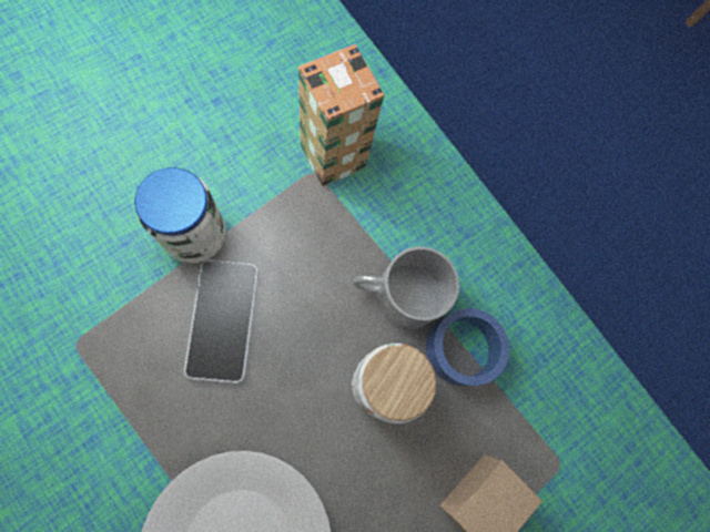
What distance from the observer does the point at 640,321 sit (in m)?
1.389

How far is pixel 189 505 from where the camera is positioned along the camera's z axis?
24.33 inches

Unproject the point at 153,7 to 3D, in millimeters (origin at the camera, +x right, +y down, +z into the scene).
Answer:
(-303, -390, 784)

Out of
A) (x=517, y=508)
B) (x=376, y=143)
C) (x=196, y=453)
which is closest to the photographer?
(x=517, y=508)

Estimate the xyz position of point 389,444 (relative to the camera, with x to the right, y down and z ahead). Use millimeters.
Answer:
(45, 229, 664)

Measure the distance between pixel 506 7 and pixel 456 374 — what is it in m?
1.364

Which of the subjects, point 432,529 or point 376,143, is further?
point 376,143

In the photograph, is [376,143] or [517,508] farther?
[376,143]

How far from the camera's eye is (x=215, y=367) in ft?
2.161

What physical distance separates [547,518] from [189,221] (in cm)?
57.4

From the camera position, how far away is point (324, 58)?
0.571 metres

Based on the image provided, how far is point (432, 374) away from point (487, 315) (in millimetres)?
134

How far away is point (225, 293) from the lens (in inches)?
26.85

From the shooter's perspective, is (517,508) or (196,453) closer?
(517,508)

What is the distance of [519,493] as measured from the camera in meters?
0.601

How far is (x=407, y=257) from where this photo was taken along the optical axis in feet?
2.213

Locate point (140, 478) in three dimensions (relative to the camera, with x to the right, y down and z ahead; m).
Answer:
(-0.260, 0.257, 0.630)

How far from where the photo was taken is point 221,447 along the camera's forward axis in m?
0.645

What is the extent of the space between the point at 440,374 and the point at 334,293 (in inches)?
6.91

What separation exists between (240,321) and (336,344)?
0.424 feet

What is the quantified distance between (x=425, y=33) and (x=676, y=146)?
0.808 meters

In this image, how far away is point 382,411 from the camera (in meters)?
0.565

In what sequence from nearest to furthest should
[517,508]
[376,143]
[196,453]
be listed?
[517,508] < [196,453] < [376,143]
